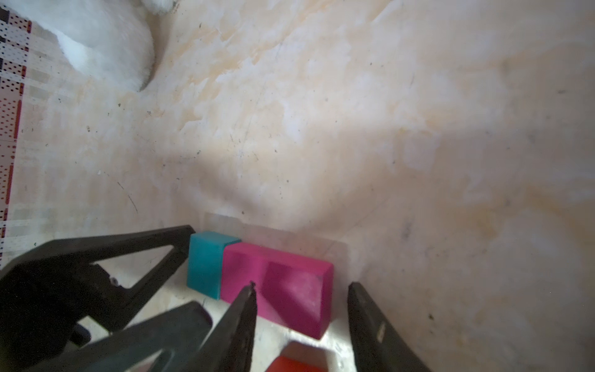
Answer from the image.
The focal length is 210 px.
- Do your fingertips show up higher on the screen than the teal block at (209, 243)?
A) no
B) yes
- A
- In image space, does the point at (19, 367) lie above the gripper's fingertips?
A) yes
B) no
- B
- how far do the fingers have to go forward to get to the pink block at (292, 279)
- 0.6 cm
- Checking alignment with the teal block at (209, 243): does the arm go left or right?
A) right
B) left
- B
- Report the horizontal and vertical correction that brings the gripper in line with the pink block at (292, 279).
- left: 0.3 cm; up: 0.7 cm
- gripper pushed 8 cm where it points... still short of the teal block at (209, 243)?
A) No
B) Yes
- A
